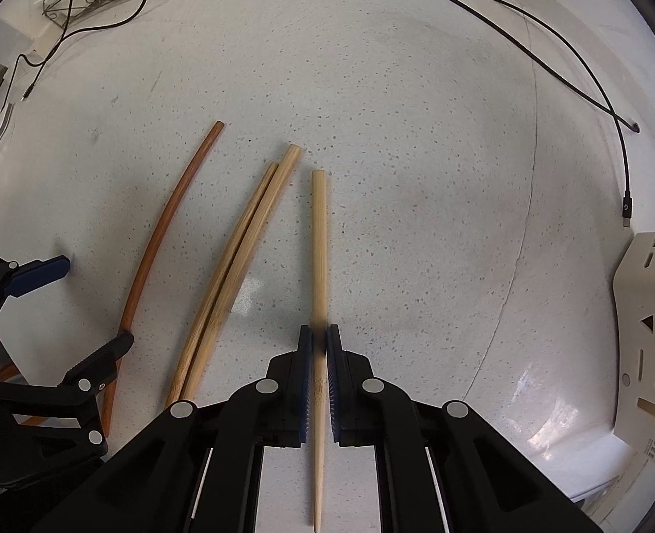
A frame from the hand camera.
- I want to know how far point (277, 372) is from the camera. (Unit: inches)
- Approx. 3.4 in
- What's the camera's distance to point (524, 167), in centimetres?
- Approx. 12.0 cm
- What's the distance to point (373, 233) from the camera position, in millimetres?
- Approx. 124 mm
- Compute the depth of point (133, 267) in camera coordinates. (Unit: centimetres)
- Approx. 12.8 cm
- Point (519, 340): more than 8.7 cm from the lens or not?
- Yep
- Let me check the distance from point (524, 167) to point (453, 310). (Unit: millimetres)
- Approx. 93 mm
